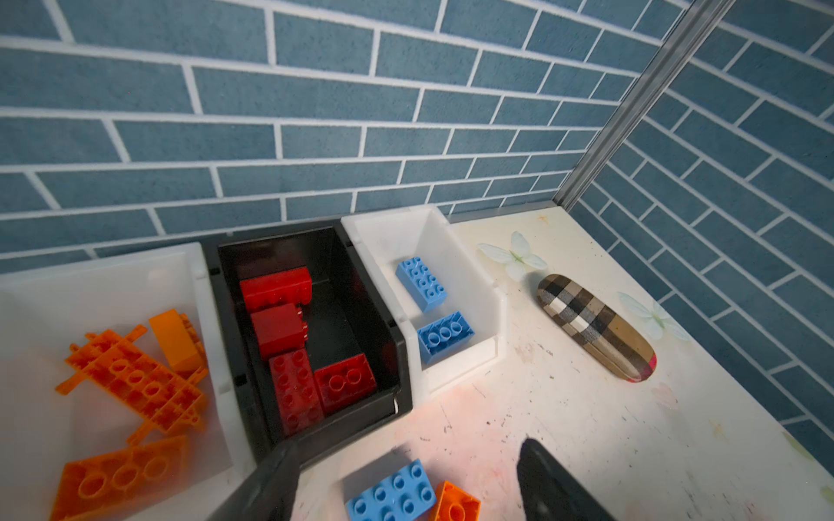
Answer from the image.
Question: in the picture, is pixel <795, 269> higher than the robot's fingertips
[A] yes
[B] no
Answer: [A] yes

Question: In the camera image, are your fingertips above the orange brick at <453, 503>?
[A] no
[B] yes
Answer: [B] yes

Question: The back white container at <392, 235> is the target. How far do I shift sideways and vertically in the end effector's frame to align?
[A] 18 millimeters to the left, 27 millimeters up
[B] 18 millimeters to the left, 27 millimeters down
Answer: [B] 18 millimeters to the left, 27 millimeters down

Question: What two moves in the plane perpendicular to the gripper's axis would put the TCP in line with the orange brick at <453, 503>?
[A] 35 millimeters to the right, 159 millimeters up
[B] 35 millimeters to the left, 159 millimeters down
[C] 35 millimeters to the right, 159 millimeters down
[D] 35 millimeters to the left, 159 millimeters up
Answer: [C] 35 millimeters to the right, 159 millimeters down

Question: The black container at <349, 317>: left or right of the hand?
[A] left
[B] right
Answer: [A] left

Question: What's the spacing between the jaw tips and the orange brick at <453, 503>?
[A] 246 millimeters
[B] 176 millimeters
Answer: [B] 176 millimeters

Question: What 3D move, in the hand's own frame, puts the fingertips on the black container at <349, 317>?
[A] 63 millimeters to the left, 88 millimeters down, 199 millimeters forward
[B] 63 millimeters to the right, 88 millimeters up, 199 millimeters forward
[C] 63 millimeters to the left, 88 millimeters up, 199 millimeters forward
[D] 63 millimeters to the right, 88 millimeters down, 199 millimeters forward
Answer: [A] 63 millimeters to the left, 88 millimeters down, 199 millimeters forward

